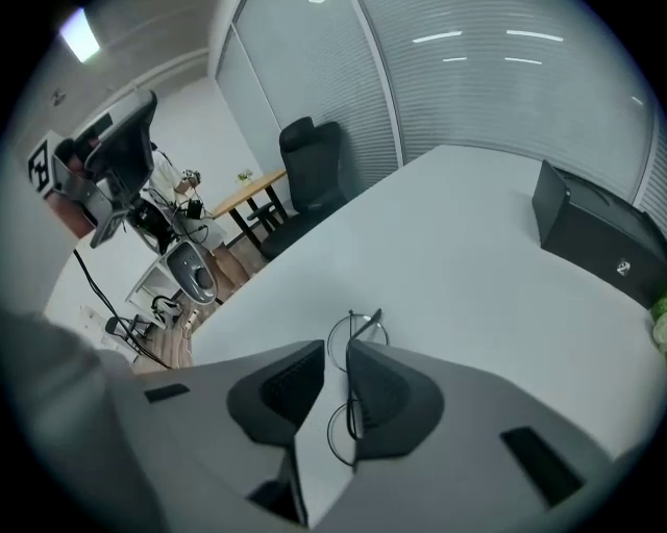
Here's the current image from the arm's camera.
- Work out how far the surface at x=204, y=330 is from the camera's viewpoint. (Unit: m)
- 0.227m
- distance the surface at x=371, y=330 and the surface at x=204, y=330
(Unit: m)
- 0.289m
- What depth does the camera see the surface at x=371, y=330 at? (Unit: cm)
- 16.3cm
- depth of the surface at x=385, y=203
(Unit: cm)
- 31.1cm
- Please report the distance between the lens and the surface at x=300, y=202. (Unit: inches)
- 47.3in
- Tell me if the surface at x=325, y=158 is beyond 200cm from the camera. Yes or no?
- no
